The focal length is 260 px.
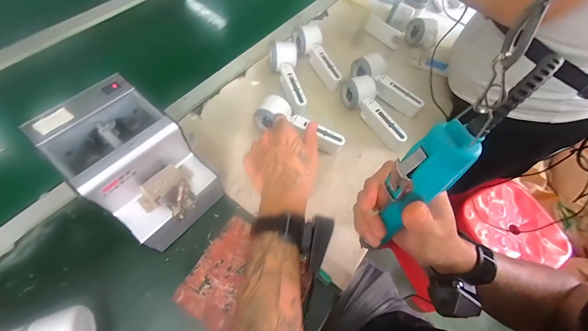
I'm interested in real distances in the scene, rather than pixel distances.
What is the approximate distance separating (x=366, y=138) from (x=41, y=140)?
47.8 centimetres

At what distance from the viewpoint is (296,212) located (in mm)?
315

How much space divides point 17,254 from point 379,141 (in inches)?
23.11

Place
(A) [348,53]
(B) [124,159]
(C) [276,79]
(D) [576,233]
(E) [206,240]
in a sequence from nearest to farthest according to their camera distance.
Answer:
1. (B) [124,159]
2. (E) [206,240]
3. (C) [276,79]
4. (A) [348,53]
5. (D) [576,233]

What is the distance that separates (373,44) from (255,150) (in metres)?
0.456

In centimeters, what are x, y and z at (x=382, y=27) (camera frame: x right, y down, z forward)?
(21.1, -32.7, 61.3)

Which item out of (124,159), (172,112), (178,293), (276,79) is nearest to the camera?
(124,159)

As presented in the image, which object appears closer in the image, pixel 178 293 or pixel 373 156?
pixel 178 293

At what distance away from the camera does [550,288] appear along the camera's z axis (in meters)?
0.310

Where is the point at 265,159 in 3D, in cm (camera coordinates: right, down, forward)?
(-3.7, -0.8, 33.8)

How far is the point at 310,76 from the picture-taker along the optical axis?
1.886 ft

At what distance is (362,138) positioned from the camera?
513 millimetres

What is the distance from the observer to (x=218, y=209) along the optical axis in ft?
1.366

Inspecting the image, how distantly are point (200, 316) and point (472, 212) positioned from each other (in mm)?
759

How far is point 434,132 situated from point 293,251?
19.3 cm

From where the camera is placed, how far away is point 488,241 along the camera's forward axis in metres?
0.728

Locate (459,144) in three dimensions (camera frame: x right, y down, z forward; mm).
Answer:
(106, -14, 166)

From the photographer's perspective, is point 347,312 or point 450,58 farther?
point 450,58

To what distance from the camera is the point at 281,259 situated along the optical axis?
28.2 cm

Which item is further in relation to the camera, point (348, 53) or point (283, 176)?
point (348, 53)

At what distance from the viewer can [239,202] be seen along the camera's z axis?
16.67 inches

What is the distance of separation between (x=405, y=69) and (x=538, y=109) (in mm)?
269

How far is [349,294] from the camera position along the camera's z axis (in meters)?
0.520
